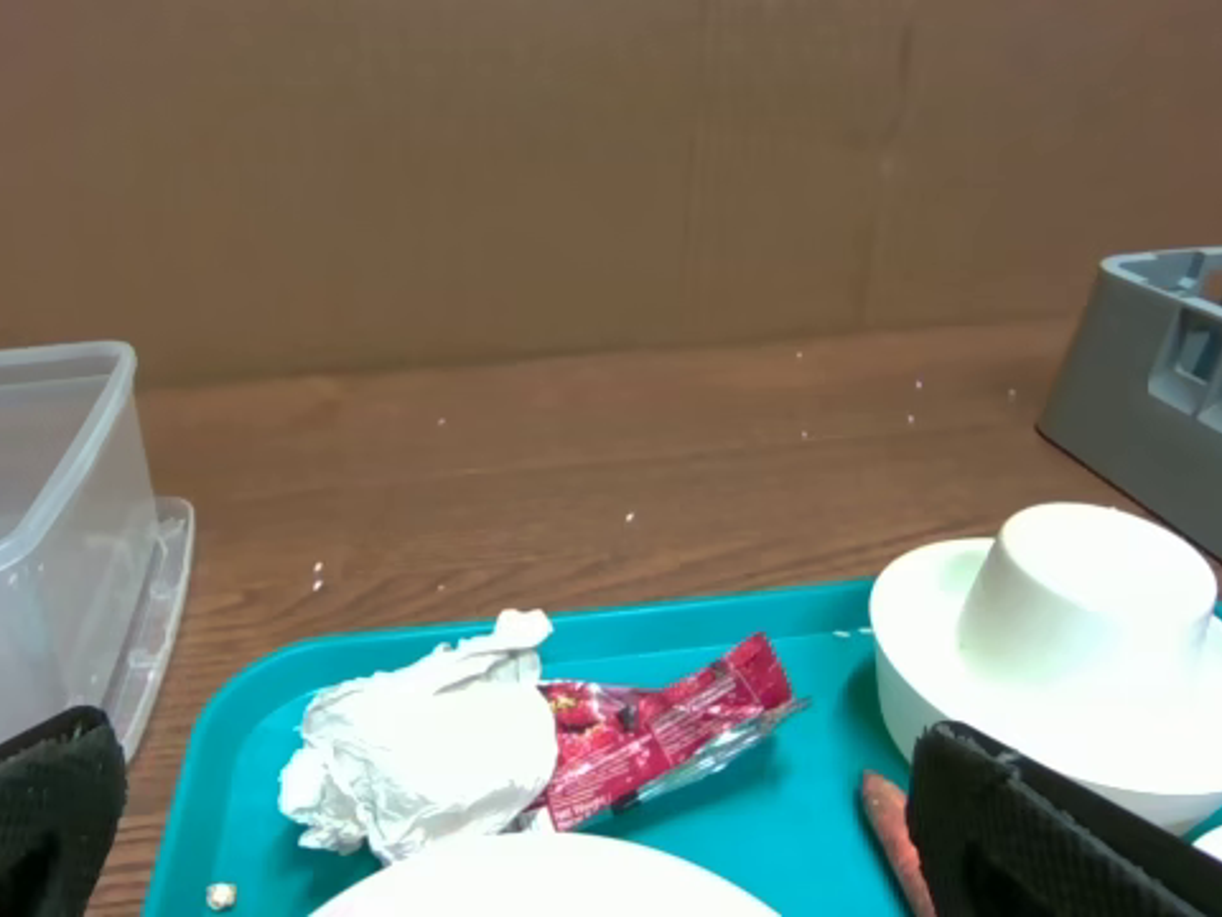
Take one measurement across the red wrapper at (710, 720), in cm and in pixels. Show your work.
Actual size ≈ 8.1 cm
Edges: (557, 757), (793, 701)
Apparent size = √((793 − 557)² + (757 − 701)²) = 243 px
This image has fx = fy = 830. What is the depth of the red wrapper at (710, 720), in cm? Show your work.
Distance from the camera = focal length × actual size / apparent size = 830 × 8.1 / 243 = 27.7 cm
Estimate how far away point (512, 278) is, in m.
0.593
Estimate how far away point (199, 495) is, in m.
0.470
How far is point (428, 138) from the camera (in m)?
0.540
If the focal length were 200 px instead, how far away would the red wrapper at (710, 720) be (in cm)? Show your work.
Distance from the camera = focal length × actual size / apparent size = 200 × 8.1 / 243 = 6.7 cm
